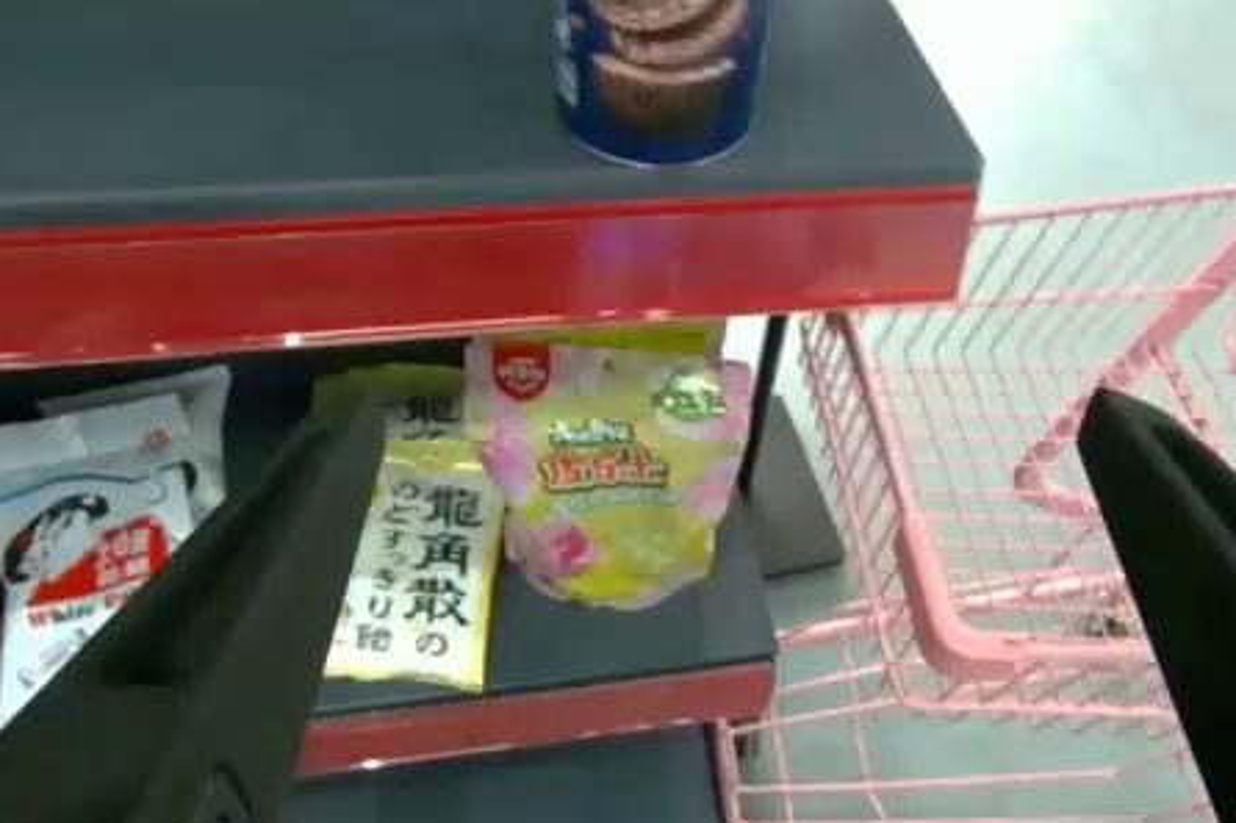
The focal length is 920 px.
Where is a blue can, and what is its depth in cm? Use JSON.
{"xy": [663, 12], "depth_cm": 24.5}
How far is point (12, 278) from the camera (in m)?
0.262
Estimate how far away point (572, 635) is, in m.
0.641
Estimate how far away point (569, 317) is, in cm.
29.7
